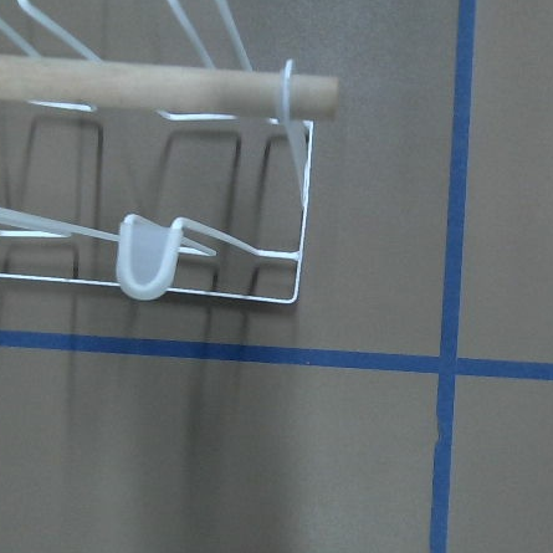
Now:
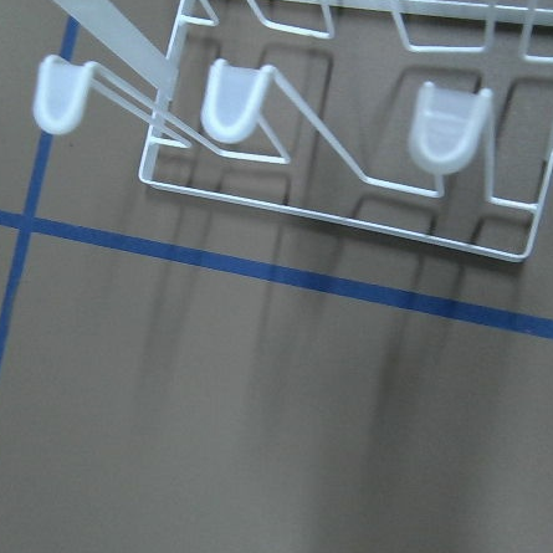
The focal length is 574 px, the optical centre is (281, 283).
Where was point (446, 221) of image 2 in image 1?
[227, 274]
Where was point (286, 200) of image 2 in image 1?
[76, 270]
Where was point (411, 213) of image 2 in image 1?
[195, 270]
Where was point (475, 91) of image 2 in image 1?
[235, 152]
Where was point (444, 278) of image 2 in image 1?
[231, 326]
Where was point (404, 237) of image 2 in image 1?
[191, 293]
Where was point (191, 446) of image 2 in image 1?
[18, 523]
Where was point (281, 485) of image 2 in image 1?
[111, 541]
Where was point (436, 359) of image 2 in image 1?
[234, 400]
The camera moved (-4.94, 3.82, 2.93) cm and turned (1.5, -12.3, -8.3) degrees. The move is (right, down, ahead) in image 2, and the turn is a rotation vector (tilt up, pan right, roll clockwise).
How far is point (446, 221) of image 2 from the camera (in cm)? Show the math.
Same point in image 1: (227, 274)
Lens distortion: small
With the camera's turn undone = (227, 274) rotated by (-1.5, 12.3, 8.3) degrees = (351, 290)
Shift in x = 351 - 446 = -95 px
Pixels from centre = 351 - 281 = 70 px
Depth = (focal length · move right - pixels from centre · move ahead) / shift = (574 · (-4.94) - 70 · 2.93) / (-95) = (-2835.56 - 205.1) / (-95) = -3040.66 / (-95) = 32.0 cm
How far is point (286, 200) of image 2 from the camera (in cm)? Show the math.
Same point in image 1: (76, 270)
Lens distortion: small
With the camera's turn undone = (76, 270) rotated by (-1.5, 12.3, 8.3) degrees = (209, 266)
Shift in x = 209 - 286 = -77 px
Pixels from centre = 209 - 281 = -72 px
Depth = (focal length · move right - pixels from centre · move ahead) / shift = (574 · (-4.94) - (-72) · 2.93) / (-77) = (-2835.56 - (-210.96)) / (-77) = -2624.6 / (-77) = 34.1 cm
